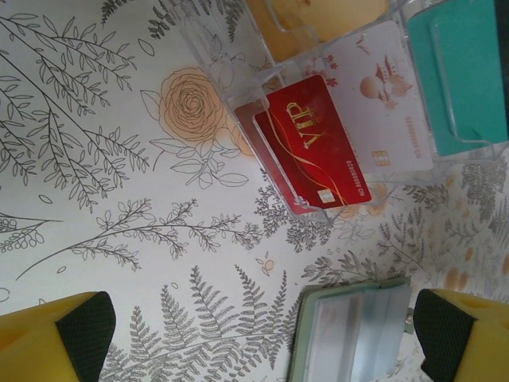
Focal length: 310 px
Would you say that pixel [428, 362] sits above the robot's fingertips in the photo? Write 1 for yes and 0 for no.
0
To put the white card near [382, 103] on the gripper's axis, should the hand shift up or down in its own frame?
up
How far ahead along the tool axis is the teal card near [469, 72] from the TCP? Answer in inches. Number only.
3.9
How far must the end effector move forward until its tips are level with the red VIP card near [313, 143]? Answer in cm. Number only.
10.1
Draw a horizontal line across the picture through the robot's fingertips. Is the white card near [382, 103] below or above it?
above
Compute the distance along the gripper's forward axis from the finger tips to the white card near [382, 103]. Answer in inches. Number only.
3.8
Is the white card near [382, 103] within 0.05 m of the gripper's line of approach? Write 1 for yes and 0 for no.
0
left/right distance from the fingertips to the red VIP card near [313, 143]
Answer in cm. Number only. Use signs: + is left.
-3.0
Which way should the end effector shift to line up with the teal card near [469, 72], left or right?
right
